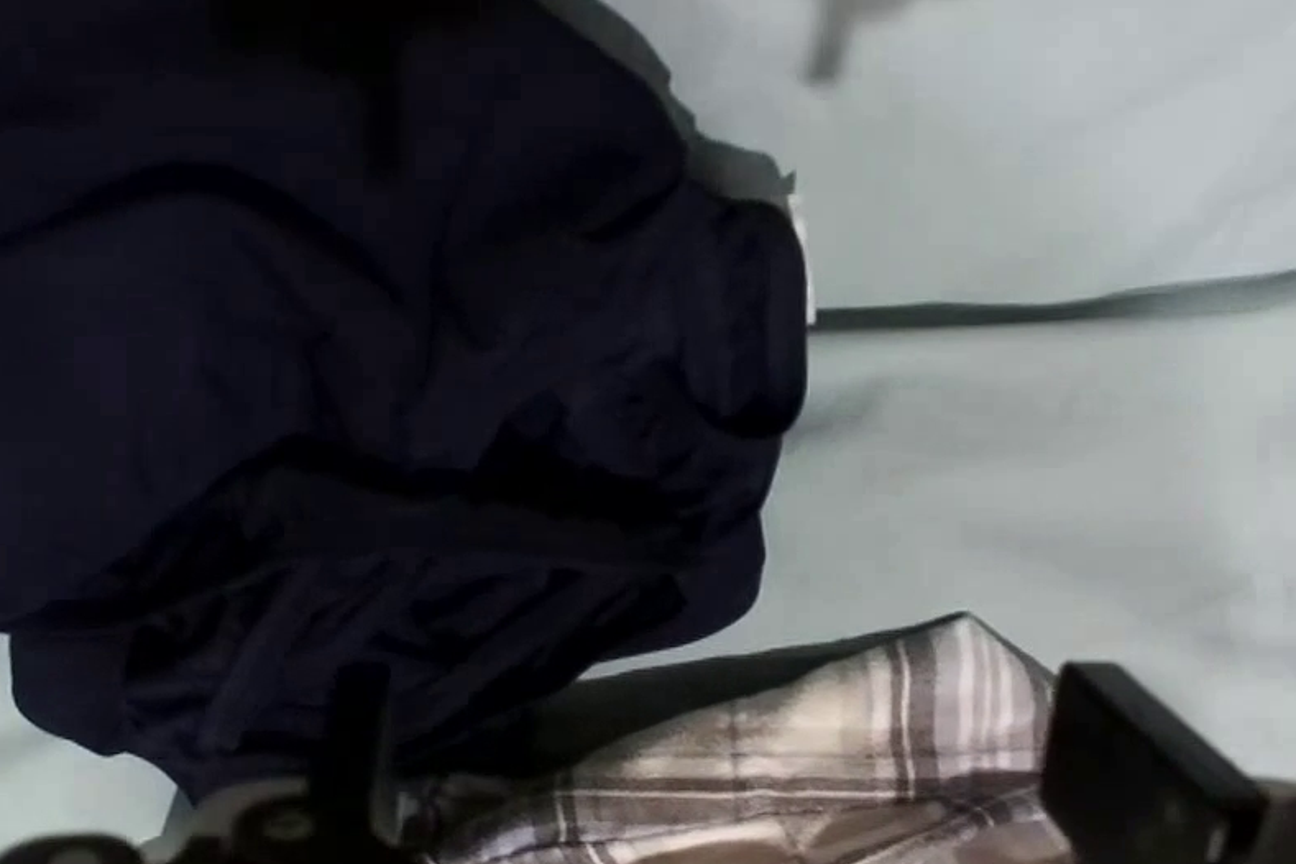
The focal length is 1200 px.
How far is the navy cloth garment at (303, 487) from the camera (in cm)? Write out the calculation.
True size: about 19.3 cm
Edges: (303, 64), (303, 764)
Size in the image = 764 - 64 = 700 px
Distance from the camera = focal length * true size / size in the image = 1200 * 19.3 / 700 = 33.1 cm
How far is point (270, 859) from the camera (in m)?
0.11
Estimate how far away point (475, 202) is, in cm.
30.1
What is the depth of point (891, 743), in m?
0.38
